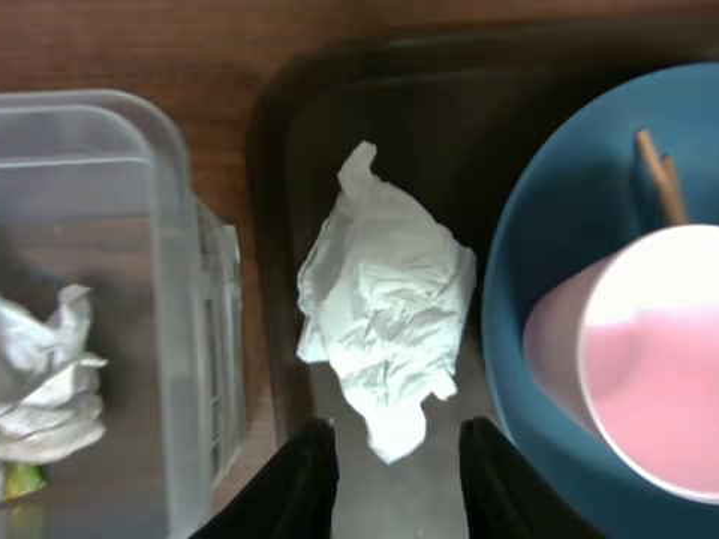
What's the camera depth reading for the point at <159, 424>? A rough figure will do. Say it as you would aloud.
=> Twenty-one centimetres
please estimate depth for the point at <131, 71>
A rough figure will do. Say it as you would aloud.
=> Twenty-three centimetres
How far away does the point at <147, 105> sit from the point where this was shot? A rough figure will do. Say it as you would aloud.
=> Thirteen centimetres
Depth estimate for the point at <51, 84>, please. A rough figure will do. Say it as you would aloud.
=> Twenty-three centimetres
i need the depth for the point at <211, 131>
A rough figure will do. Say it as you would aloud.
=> Twenty-three centimetres
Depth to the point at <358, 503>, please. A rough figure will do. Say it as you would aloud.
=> Twenty-one centimetres
